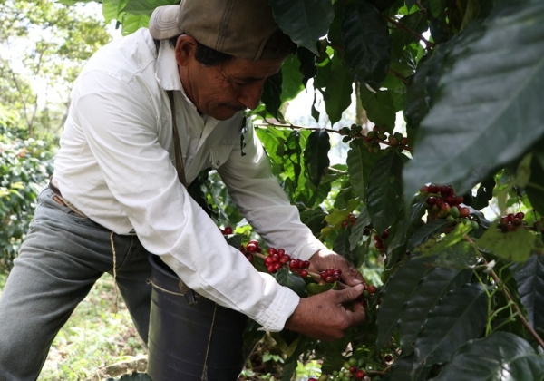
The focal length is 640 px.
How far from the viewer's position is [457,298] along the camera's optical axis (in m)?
1.07

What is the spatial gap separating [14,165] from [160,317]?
4.96 meters

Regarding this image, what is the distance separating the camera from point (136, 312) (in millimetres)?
2410

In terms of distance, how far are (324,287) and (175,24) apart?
84 cm

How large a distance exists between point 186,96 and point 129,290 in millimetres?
851

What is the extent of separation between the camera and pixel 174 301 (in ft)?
5.73

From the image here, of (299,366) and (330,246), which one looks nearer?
(330,246)

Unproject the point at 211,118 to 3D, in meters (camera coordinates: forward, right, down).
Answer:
(2.00, -0.19, -0.23)

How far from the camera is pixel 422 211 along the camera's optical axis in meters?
1.54

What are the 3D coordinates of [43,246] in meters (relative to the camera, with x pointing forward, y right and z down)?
(2.08, -0.74, 0.18)

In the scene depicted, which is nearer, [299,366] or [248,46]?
[248,46]

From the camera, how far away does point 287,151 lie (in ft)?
7.20

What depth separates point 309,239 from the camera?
211 cm

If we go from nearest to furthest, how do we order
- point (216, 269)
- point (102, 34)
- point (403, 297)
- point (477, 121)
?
point (477, 121)
point (403, 297)
point (216, 269)
point (102, 34)

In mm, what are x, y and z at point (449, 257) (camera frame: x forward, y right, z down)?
(1086, 303, 114)

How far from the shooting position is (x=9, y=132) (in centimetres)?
759

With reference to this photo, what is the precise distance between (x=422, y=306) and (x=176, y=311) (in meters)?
0.81

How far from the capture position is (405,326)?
1165mm

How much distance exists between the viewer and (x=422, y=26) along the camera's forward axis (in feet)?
5.55

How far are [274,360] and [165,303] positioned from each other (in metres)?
1.82

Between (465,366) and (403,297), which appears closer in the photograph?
(465,366)

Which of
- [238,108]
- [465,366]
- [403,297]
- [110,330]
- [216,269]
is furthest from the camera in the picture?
[110,330]

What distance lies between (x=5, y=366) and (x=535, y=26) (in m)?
1.88
